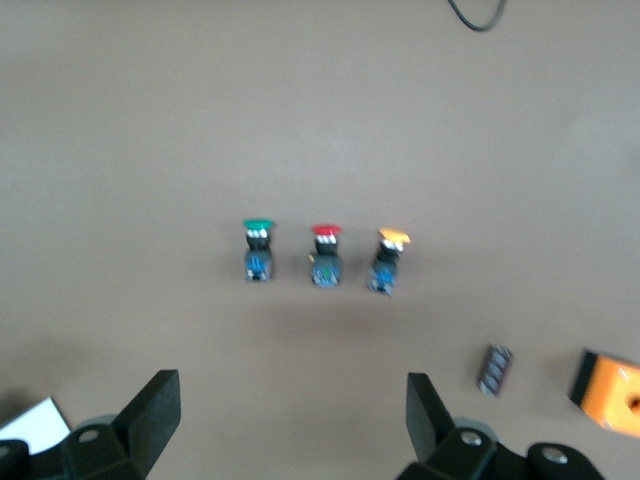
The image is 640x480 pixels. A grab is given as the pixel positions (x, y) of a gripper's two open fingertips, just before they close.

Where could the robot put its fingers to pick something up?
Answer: [[241, 250], [279, 249]]

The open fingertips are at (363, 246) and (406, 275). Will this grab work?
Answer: Yes

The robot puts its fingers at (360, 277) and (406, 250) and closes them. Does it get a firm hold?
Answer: Yes

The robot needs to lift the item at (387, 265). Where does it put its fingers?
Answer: [[366, 254], [402, 264]]

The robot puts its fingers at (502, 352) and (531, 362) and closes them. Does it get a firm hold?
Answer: No

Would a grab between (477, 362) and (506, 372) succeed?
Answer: Yes

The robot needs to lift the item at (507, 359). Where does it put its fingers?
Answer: [[481, 396], [503, 338]]

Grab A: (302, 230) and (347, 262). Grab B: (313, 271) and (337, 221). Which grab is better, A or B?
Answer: A

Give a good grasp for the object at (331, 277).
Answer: [[302, 254], [347, 254]]

